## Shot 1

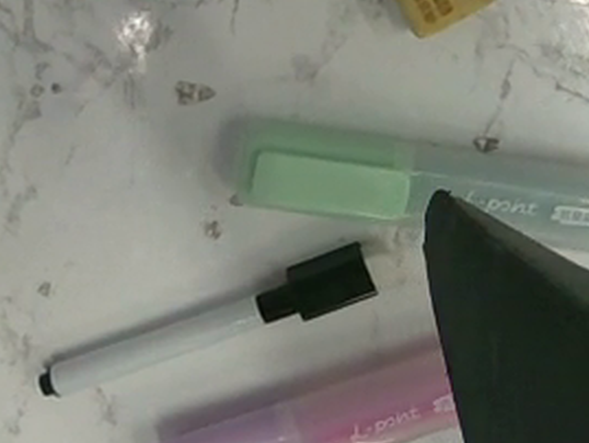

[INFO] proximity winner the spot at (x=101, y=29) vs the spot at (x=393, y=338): The spot at (x=101, y=29).
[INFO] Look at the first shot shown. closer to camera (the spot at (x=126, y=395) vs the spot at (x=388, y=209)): The spot at (x=388, y=209).
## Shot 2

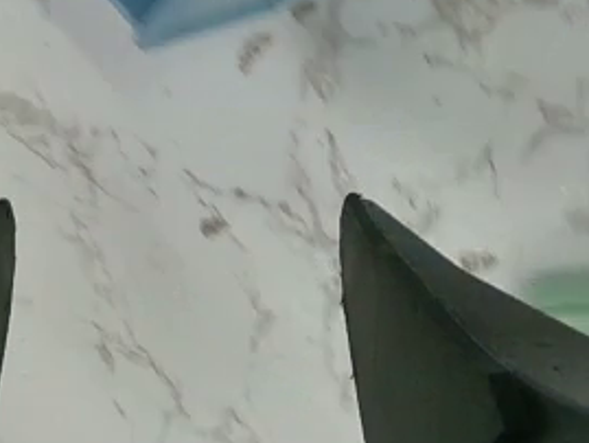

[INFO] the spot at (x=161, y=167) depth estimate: 29.1 centimetres.
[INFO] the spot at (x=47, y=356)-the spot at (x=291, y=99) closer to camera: The spot at (x=291, y=99).
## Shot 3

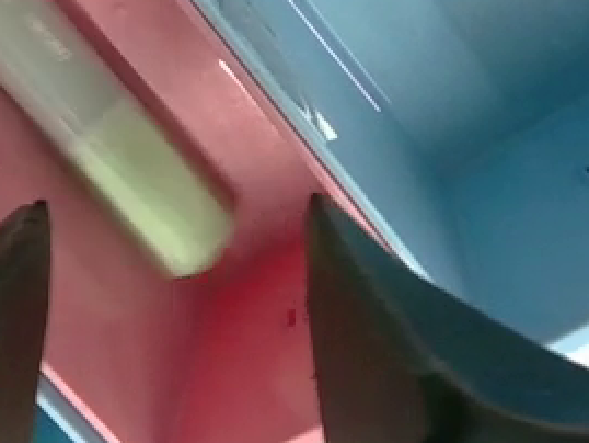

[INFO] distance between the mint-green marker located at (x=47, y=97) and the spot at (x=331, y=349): 11.1 centimetres.
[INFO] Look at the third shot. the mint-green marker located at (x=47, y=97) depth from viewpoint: 20.0 centimetres.
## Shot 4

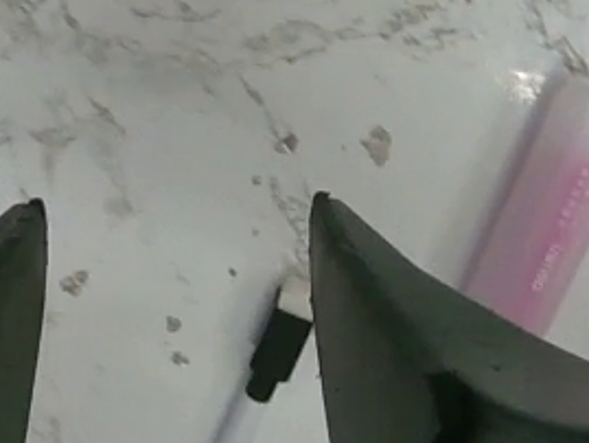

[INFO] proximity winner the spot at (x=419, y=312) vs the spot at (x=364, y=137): The spot at (x=419, y=312).
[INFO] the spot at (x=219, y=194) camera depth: 25.2 centimetres.
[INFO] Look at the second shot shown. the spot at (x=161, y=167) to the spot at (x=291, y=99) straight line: 5.5 centimetres.
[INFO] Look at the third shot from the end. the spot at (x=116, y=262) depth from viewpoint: 30.9 centimetres.
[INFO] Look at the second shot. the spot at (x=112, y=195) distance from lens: 30.2 centimetres.
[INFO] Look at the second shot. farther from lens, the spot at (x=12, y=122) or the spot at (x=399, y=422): The spot at (x=12, y=122).
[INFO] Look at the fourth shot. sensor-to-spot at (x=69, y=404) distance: 28.9 centimetres.
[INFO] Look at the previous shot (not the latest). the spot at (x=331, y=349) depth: 12.3 centimetres.
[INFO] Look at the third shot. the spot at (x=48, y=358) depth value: 17.5 centimetres.
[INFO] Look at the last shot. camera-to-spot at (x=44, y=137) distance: 24.9 centimetres.
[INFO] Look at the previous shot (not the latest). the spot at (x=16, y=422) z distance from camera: 11.6 centimetres.
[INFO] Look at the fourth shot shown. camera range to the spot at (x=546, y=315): 25.7 centimetres.
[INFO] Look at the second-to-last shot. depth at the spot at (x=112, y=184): 21.0 centimetres.
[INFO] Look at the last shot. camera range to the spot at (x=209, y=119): 24.2 centimetres.
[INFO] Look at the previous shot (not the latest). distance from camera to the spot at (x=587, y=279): 16.2 centimetres.
